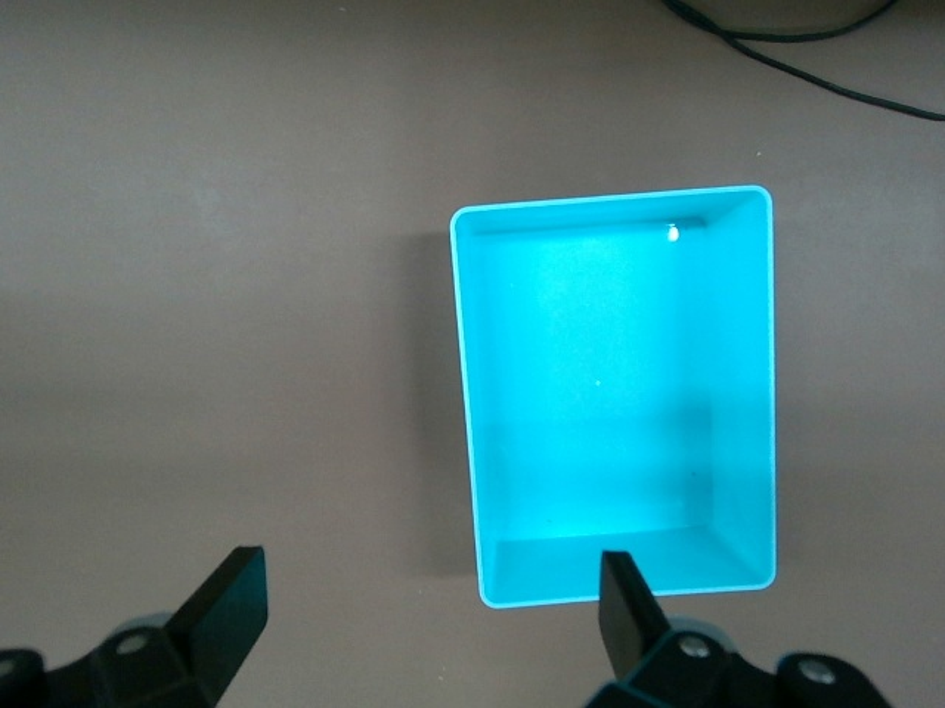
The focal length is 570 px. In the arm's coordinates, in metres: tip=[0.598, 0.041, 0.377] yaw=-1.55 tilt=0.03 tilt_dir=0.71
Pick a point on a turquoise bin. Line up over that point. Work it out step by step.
Turquoise bin: at (614, 316)
Going straight down, the gripper lands at: (465, 403)
Error right in the picture ≈ 0.136 m
Error up in the picture ≈ 0.061 m
Picture right, in the arm's axes = (cos(yaw), sin(yaw)) = (cos(-1.55), sin(-1.55)) = (0.021, -1.000)
Picture up, in the arm's axes = (-sin(yaw), cos(yaw)) = (1.000, 0.021)
Move = error right * picture right + error up * picture up = 0.136 * (0.021, -1.000) + 0.061 * (1.000, 0.021) = (0.064, -0.135) m
Goal = tip + move = (0.598, 0.041) + (0.064, -0.135) = (0.662, -0.094) m
Distance to move = sqrt(0.064^2 + (-0.135)^2) = 0.149 m
Already lined up (within 0.02 m)? 0.149 >= 0.02, so no
